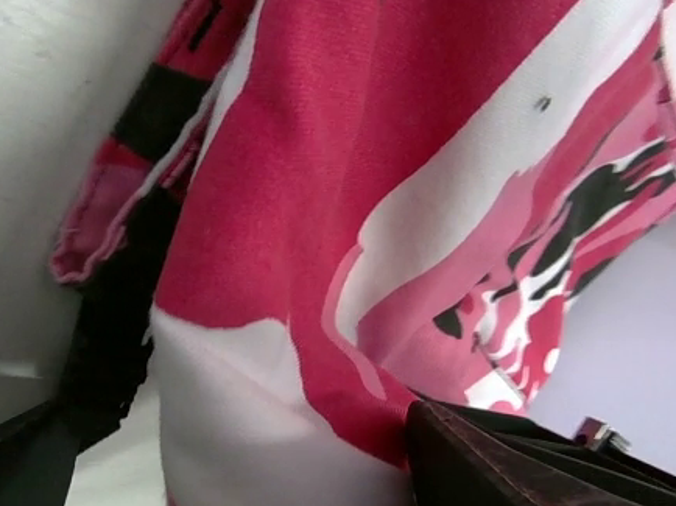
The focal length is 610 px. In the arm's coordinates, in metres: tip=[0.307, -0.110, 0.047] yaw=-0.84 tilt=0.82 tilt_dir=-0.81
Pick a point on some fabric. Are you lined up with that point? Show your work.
Fabric: at (438, 145)
Going straight down, the gripper lands at: (161, 353)
Gap right in the picture ≈ 0.063 m
Gap up in the picture ≈ 0.047 m
Picture right, in the arm's axes = (cos(yaw), sin(yaw)) = (cos(-0.84), sin(-0.84)) = (0.667, -0.745)
Picture up, in the arm's axes = (-sin(yaw), cos(yaw)) = (0.745, 0.667)
Move = gap right × picture right + gap up × picture up = 0.063 × (0.667, -0.745) + 0.047 × (0.745, 0.667) = (0.077, -0.016) m
Goal = tip + move = (0.307, -0.110) + (0.077, -0.016) = (0.384, -0.126) m
Length of the move = √(0.077² + (-0.016)²) = 0.079 m
Lined up (within 0.02 m)? 0.079 ≥ 0.02, so no
